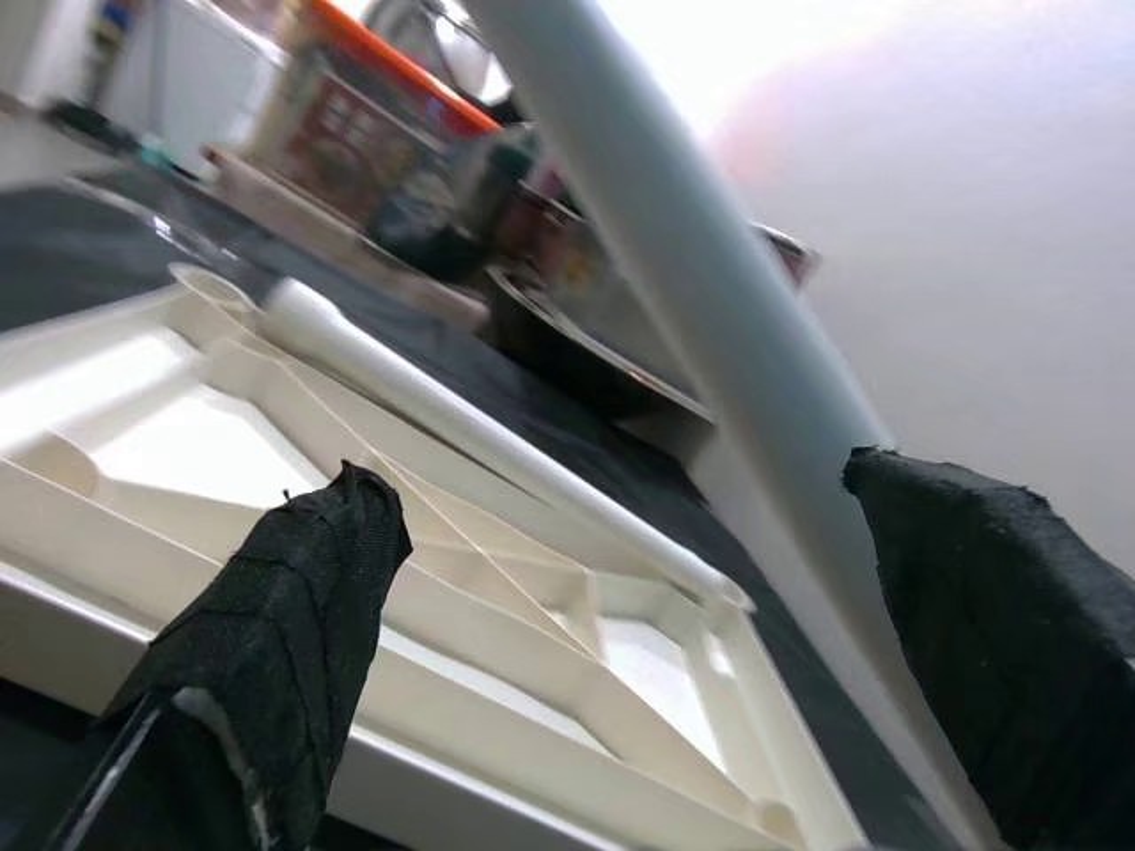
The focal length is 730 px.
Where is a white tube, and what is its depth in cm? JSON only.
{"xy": [577, 87], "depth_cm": 13.7}
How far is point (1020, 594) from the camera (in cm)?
6.9
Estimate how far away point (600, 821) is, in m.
0.236
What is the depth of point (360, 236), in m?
1.100
